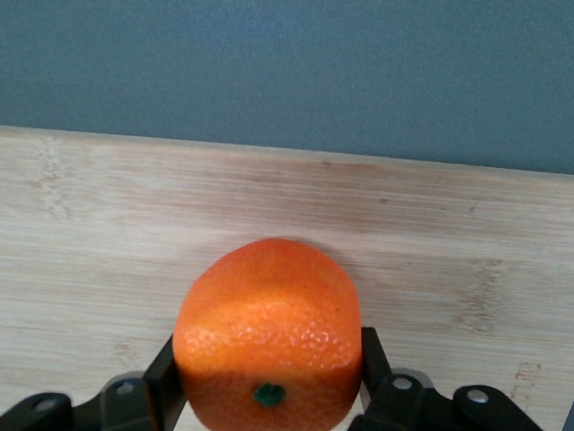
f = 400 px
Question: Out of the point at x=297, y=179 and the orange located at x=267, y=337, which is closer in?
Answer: The orange located at x=267, y=337

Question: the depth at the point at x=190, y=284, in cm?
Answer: 17.5cm

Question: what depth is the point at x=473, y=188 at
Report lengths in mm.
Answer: 153mm

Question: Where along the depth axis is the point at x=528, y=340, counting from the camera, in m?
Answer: 0.172m

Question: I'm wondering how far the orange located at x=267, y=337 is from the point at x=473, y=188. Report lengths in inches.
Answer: 3.8in

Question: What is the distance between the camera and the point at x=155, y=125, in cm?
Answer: 16.6cm

